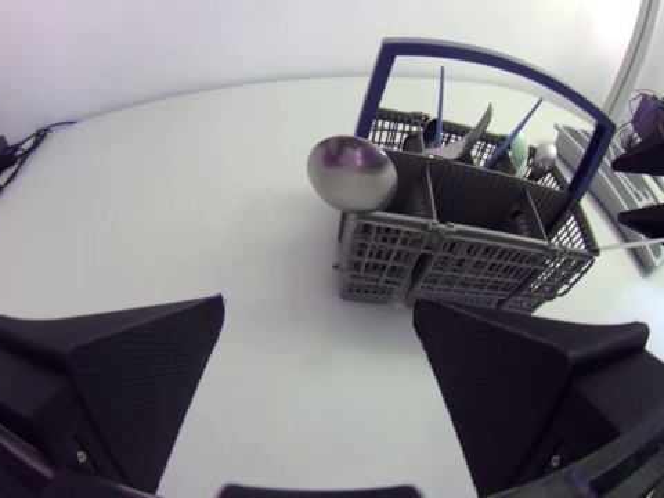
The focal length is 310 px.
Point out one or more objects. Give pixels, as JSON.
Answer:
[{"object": "spoon", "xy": [350, 169]}]

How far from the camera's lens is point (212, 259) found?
0.30 metres

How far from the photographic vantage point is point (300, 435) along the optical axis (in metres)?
0.21

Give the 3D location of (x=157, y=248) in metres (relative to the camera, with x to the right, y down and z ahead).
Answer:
(-0.186, 0.002, 0.298)

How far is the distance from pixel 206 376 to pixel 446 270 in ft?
0.70

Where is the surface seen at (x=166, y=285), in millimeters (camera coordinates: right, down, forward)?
(-160, 38, 274)

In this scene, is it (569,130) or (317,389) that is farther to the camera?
(569,130)

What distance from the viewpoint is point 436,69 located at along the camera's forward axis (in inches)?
26.07

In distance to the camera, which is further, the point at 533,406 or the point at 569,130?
the point at 569,130

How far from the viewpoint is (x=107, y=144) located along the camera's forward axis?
0.40 metres

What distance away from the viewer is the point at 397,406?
0.23 m

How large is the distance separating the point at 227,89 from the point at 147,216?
0.34 m

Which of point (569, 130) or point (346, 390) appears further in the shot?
point (569, 130)

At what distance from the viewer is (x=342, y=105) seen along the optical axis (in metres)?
0.51

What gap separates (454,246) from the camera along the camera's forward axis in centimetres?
22.5

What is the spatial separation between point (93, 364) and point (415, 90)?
2.288ft

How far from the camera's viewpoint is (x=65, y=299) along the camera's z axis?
242 mm

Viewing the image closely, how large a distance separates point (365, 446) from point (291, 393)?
73 millimetres
